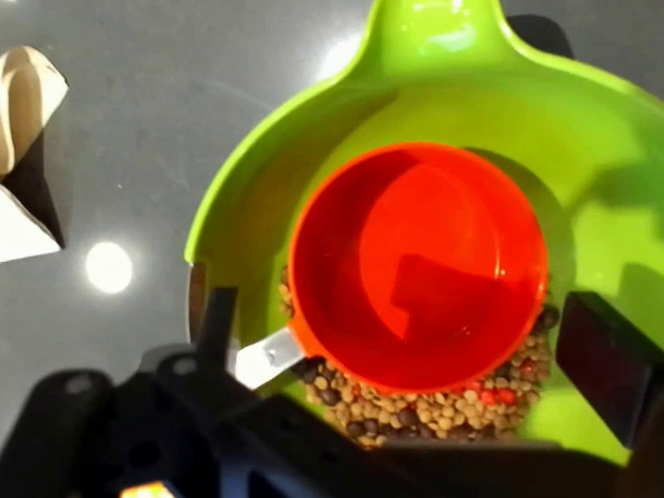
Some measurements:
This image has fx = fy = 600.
Where along the depth axis is the glossy green bowl at column 635, row 143, counting from the camera?
20cm
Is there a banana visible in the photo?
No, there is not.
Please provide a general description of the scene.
A bright green bowl rests on a grey surface and holds a red-orange cup along with many small tan, dark and red grains. Dark gripper parts are visible along the lower part of the view. A folded, cream-coloured item that resembles paper lies at the left edge.
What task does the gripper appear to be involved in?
The gripper appears to be handling a red-orange cup inside a green bowl, possibly to scoop up the small grains there.
What is the depth value of the orange cup at column 430, row 249?
26cm
